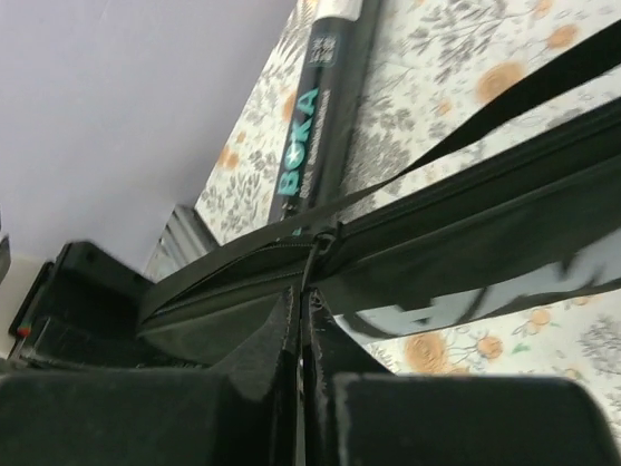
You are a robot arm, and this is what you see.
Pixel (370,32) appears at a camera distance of 19 inches.
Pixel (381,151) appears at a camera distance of 18 inches.
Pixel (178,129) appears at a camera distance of 27 inches.
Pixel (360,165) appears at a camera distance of 19 inches.
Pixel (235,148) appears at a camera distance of 26 inches.
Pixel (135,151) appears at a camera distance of 27 inches.
